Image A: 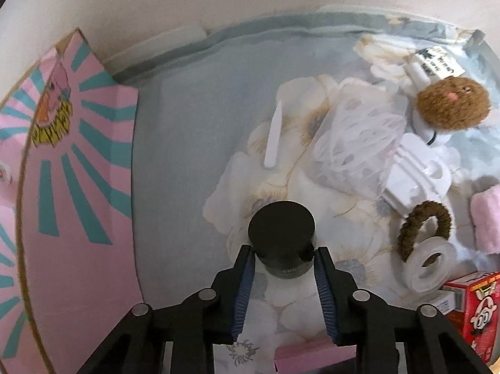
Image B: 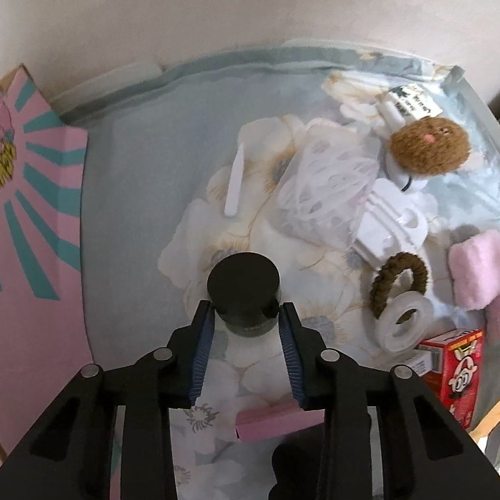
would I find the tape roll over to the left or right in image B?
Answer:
Right.
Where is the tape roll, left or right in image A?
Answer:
Right.
